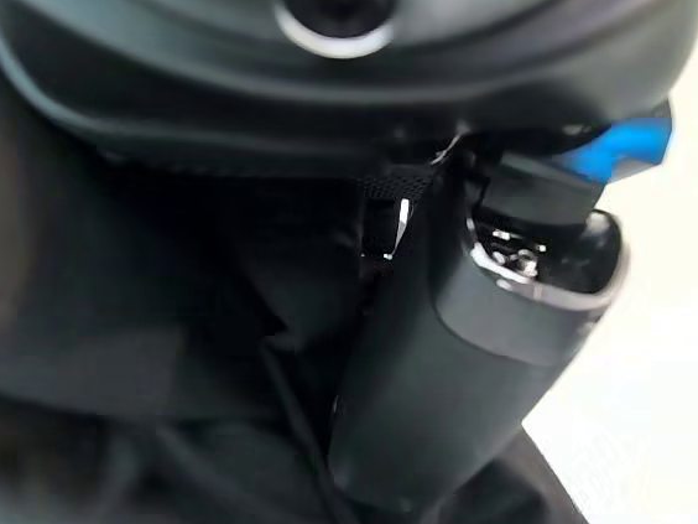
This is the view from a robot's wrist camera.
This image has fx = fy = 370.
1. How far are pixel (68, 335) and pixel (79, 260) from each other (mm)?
15 mm
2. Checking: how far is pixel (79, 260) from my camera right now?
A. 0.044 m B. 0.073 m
B
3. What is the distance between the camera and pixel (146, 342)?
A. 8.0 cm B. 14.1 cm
A
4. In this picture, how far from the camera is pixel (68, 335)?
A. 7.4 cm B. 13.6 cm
A
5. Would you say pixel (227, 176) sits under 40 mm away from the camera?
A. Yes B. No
B
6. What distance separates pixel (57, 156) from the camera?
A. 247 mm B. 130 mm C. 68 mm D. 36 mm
C
